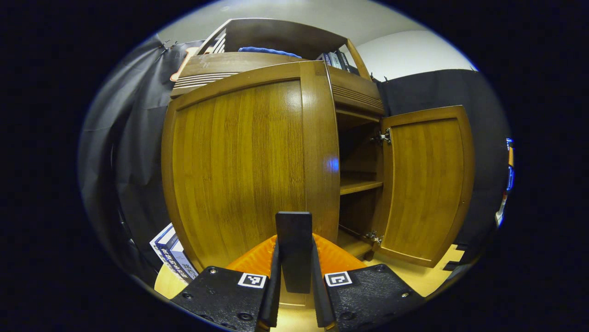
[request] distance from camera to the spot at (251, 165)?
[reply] Around 14.3 cm.
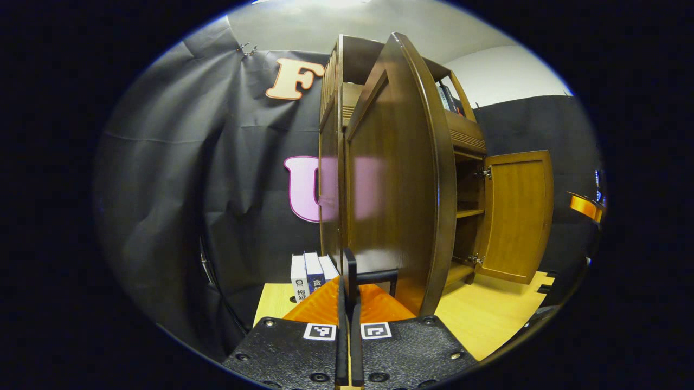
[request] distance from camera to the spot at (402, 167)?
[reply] Around 13.0 cm.
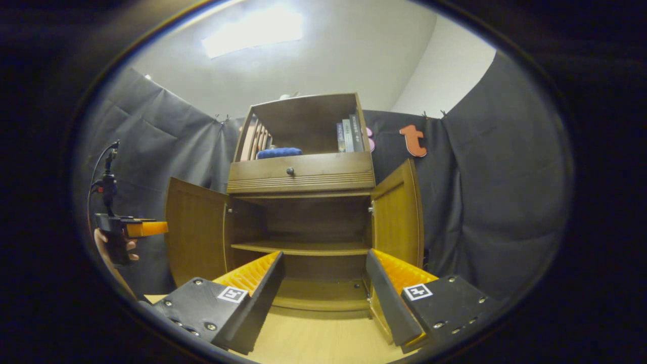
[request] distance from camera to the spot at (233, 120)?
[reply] Around 105.9 cm.
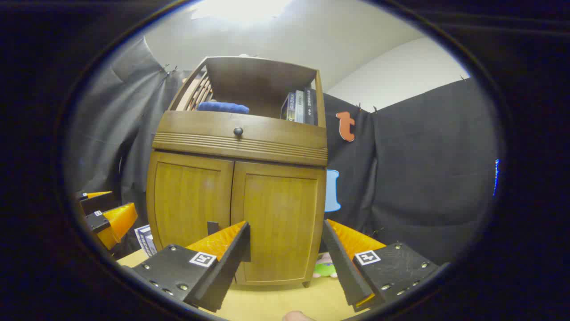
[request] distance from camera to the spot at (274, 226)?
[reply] Around 34.1 cm.
